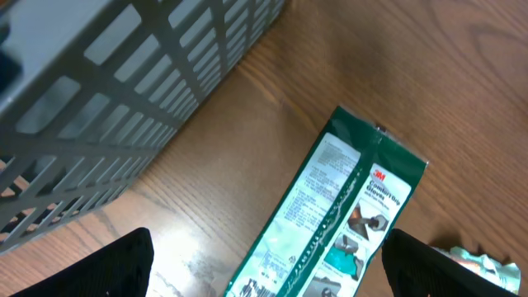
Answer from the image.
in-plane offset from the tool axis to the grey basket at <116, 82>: 2.7 inches to the left; 1.8 inches up
